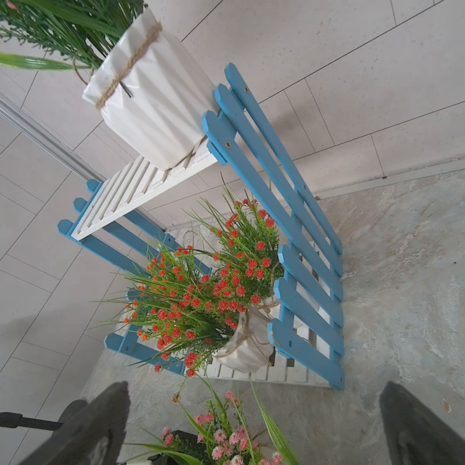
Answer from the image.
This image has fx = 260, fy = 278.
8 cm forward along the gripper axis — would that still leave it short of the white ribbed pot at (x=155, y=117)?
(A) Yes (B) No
A
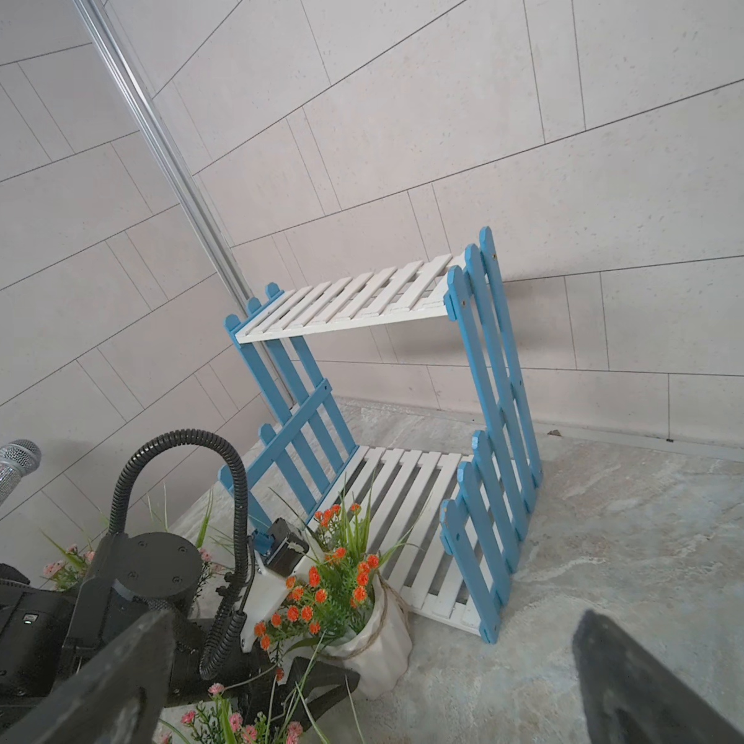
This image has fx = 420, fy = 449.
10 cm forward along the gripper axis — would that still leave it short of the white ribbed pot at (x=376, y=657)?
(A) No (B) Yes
B
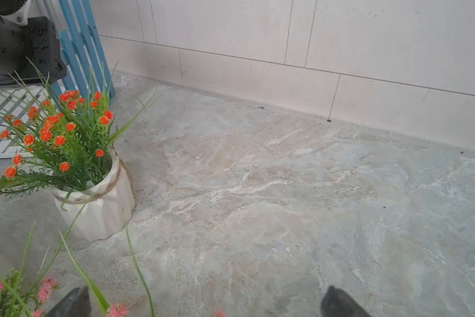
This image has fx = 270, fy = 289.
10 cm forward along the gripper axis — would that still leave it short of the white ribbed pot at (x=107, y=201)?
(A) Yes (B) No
A
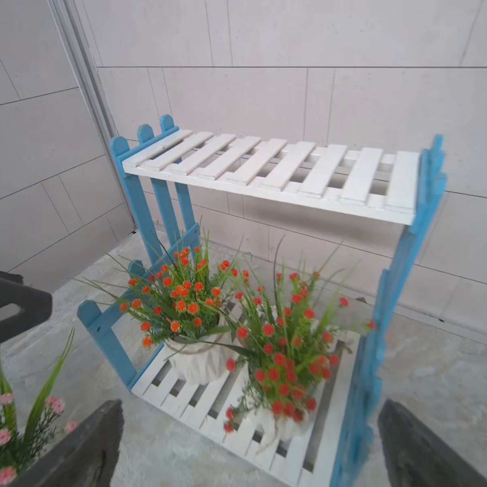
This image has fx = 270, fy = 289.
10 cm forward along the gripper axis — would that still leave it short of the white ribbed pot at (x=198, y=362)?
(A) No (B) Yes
B
